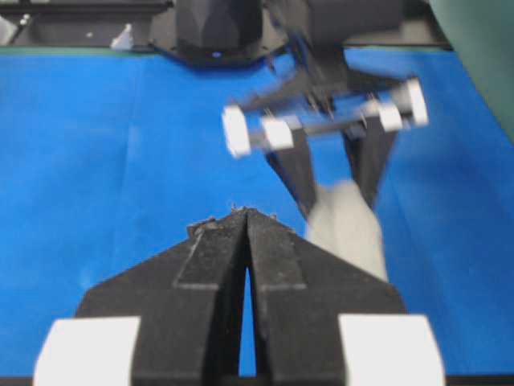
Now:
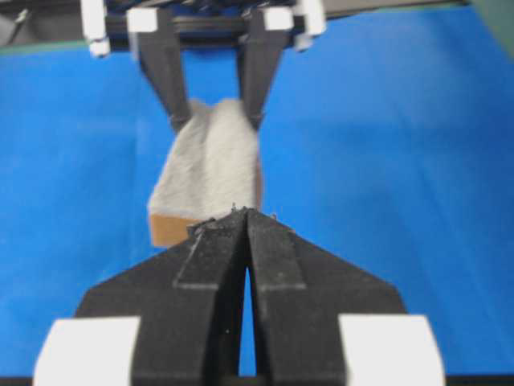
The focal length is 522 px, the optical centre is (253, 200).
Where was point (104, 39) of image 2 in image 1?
moved
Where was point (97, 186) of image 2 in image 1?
[87, 185]
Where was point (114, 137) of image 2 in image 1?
[107, 140]
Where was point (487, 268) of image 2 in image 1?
[455, 292]
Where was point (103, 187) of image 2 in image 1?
[92, 187]
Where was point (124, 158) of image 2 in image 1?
[116, 161]
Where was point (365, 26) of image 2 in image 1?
[355, 61]
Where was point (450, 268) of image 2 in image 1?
[421, 289]
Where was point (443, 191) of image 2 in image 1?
[419, 218]
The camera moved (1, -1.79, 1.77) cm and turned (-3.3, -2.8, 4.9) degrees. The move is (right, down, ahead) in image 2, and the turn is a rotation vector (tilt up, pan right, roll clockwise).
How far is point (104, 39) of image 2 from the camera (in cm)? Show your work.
Same point in image 1: it moved, so can't triangulate
Estimated depth ≈ 32.4 cm
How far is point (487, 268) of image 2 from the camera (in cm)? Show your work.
Same point in image 1: (455, 292)
Lens distortion: small
Without the rotation = (455, 292) rotated by (3.3, 2.8, -4.9) degrees = (489, 244)
Parallax in y = 244 - 268 = -24 px
Pixels from centre = 244 - 200 = 44 px
Depth = (focal length * move down - pixels from centre * move ahead) / parallax = (522 * (-1.79) - 44 * 1.77) / (-24) = (-934.38 - 77.88) / (-24) = -1012.26 / (-24) = 42.2 cm
